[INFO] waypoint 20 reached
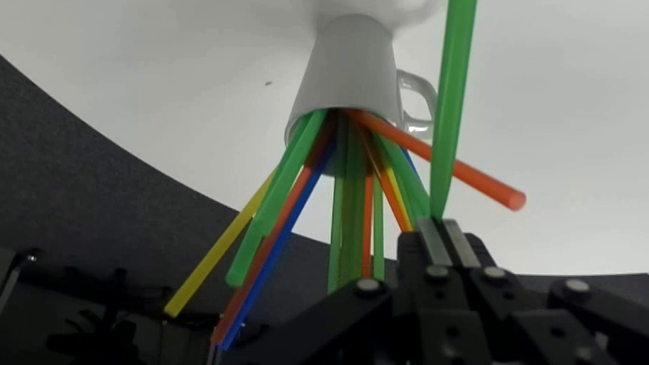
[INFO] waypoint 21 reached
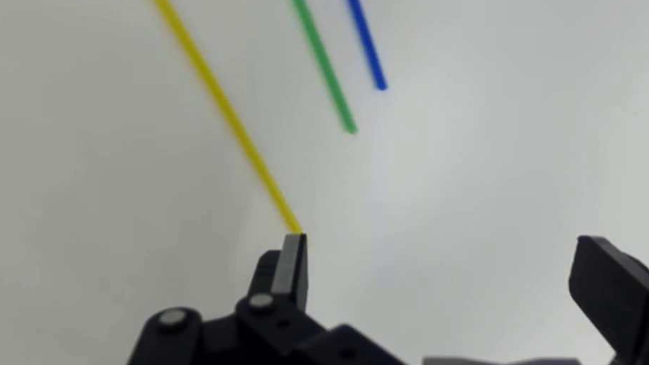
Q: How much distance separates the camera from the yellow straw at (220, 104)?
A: roughly 37.5 centimeters
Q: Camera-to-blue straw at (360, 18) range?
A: roughly 41.2 centimeters
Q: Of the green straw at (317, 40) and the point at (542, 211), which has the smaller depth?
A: the green straw at (317, 40)
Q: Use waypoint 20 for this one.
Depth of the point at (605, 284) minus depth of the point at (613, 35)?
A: roughly 218.8 centimeters
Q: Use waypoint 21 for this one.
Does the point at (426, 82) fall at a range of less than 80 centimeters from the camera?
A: yep
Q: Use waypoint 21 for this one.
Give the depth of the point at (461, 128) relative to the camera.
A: roughly 49.6 centimeters
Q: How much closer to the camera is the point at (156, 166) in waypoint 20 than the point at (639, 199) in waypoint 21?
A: 9.6 centimeters
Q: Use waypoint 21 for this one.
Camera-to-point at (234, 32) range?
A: roughly 36.8 centimeters
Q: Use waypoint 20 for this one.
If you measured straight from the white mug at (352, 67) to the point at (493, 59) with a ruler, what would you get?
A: roughly 14.3 centimeters
